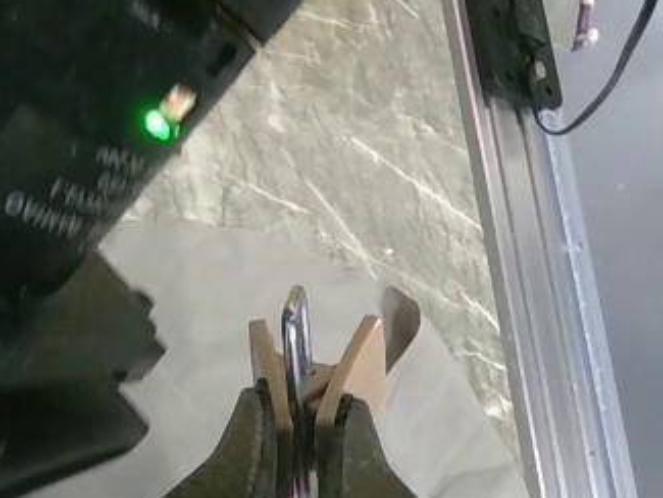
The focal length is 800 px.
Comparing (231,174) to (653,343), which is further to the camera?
(653,343)

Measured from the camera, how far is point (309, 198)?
34.5 centimetres

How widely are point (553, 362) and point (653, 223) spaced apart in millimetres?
179

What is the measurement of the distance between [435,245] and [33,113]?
299 mm

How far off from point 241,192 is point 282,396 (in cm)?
19.1

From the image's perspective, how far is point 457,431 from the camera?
1.197 feet

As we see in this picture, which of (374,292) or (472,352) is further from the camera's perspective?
(472,352)

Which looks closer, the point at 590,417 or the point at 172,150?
the point at 172,150

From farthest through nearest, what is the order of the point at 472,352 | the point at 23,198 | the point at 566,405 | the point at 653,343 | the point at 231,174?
the point at 653,343, the point at 566,405, the point at 472,352, the point at 231,174, the point at 23,198

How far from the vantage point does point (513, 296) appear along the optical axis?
422 millimetres

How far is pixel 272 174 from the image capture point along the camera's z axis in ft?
1.10

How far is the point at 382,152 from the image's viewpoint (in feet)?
1.27

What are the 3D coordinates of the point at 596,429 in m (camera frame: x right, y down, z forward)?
(0.150, 0.102, 0.440)

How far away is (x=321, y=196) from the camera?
0.35 m

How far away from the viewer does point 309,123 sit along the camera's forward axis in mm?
358

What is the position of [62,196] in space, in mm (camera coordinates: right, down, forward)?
(-39, -7, 116)

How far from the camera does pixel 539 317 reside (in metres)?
0.43

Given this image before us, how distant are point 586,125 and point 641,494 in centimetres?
23.6

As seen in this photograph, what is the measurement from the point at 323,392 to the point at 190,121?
55 millimetres

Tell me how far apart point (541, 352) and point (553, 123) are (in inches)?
5.98

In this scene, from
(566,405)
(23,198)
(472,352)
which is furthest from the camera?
(566,405)

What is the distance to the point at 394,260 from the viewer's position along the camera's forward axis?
37.0cm

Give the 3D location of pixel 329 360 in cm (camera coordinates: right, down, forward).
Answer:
(-0.1, 4.6, 32.7)
